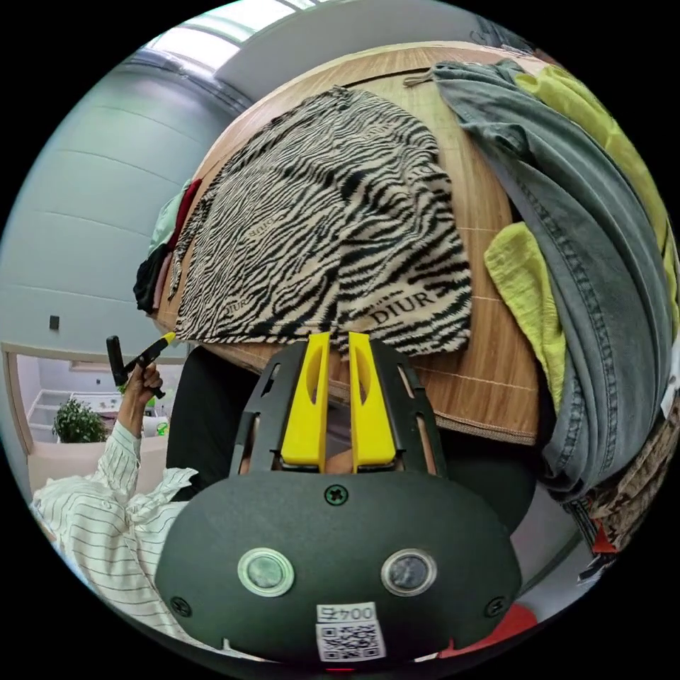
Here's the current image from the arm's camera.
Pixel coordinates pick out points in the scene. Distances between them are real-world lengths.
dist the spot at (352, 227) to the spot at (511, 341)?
~17.9 cm
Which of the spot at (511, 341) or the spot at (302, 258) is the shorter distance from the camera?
The spot at (511, 341), by the look of it.
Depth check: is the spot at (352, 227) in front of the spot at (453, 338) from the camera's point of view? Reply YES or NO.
NO
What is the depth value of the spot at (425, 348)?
I'd say 14.9 cm.
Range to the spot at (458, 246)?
Roughly 14.1 cm from the viewpoint.
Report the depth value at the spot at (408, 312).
15.7 cm.
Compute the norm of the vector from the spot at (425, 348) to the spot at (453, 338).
roughly 2.3 cm
